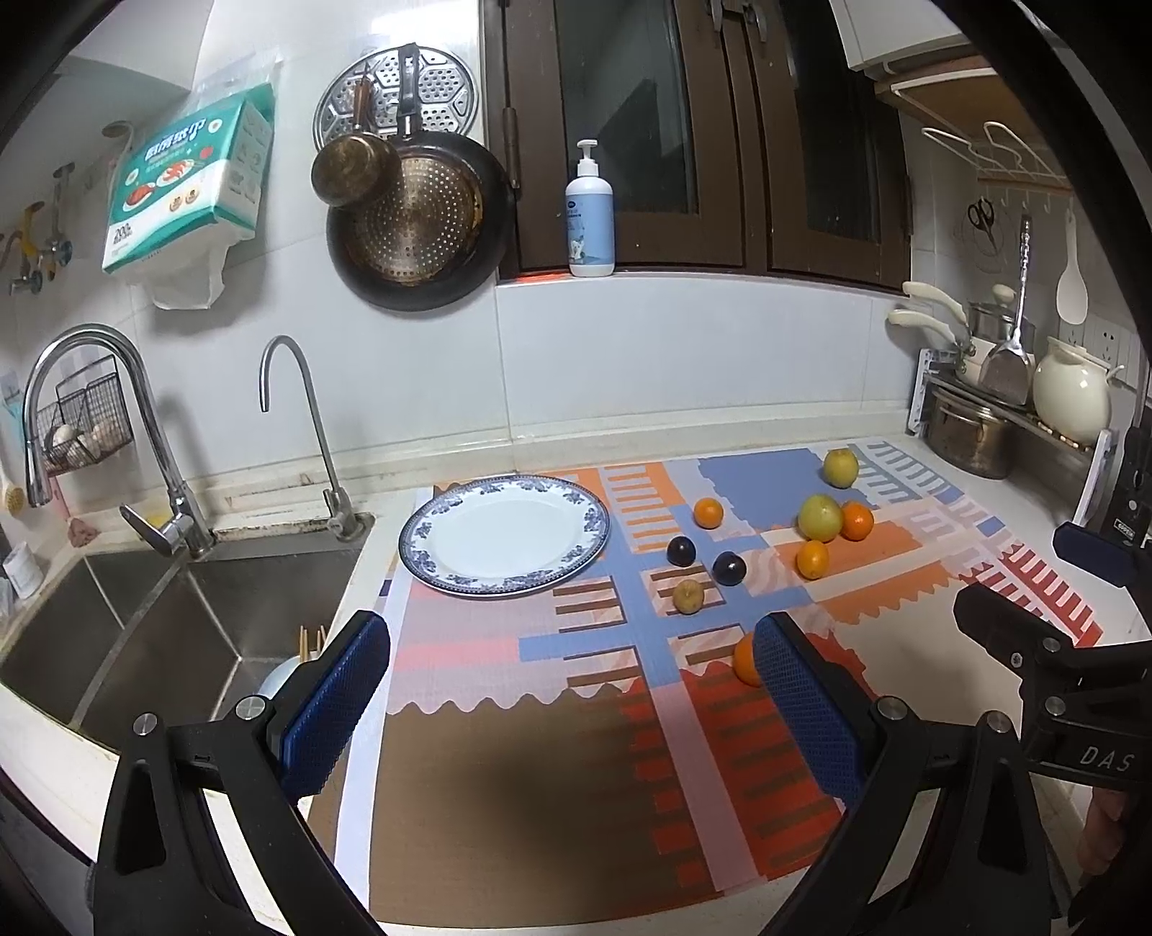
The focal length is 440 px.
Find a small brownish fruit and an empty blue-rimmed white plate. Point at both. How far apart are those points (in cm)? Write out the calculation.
Small brownish fruit: at (688, 596), depth ~ 33.2 cm
Empty blue-rimmed white plate: at (447, 576), depth ~ 38.4 cm
Offset across the image ~ 20.4 cm
Depth offset = 38.4 - 33.2 = 5.2 cm
Straight-line distance = sqrt(offset across the image**2 + depth offset**2) = sqrt(20.4**2 + 5.2**2) = 21.1 cm
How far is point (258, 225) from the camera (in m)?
0.39
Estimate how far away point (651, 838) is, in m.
0.18
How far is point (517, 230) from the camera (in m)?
0.52
